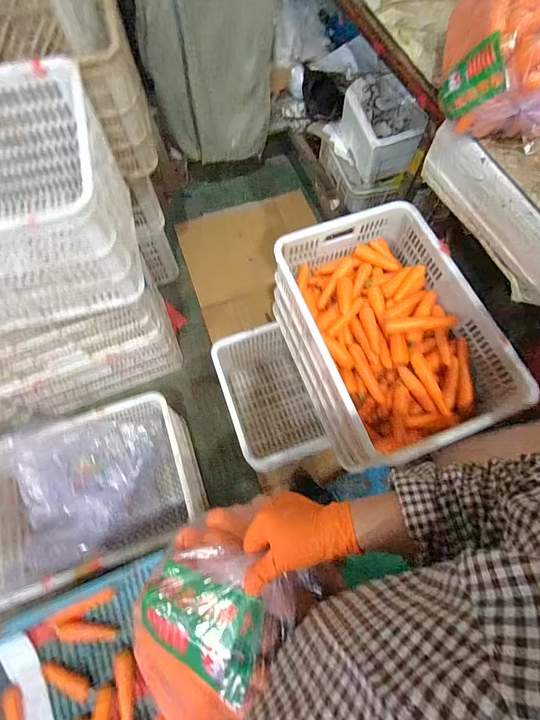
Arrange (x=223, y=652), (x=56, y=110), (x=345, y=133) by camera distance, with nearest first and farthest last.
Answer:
(x=223, y=652) → (x=56, y=110) → (x=345, y=133)

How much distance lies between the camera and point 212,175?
5.706 ft

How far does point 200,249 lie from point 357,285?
89.2cm

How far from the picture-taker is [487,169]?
78.1 centimetres

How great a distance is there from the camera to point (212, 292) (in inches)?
62.52

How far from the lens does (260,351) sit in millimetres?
1448

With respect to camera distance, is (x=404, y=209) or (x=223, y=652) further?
(x=404, y=209)

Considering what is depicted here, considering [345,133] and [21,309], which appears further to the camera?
[345,133]

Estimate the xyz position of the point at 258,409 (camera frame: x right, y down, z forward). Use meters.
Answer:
(-0.047, 0.185, 1.402)

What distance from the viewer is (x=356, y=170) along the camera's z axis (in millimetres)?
1420

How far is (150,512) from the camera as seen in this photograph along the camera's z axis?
1250mm

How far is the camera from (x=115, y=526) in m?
1.139

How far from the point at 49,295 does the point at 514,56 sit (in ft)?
3.306

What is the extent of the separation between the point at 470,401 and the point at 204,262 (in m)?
1.200

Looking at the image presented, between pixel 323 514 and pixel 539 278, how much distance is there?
0.711m

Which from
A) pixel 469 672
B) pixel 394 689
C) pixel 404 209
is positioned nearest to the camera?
pixel 469 672

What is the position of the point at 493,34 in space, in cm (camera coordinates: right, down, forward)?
(40.2, -59.0, 64.2)

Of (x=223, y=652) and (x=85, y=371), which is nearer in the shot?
(x=223, y=652)

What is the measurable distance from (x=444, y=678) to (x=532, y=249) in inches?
32.50

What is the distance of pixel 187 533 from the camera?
49.0 centimetres

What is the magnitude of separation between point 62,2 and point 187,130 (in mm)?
800

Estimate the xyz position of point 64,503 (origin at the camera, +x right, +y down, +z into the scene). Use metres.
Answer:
(-0.614, 0.423, 1.090)

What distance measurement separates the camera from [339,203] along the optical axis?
1473 mm
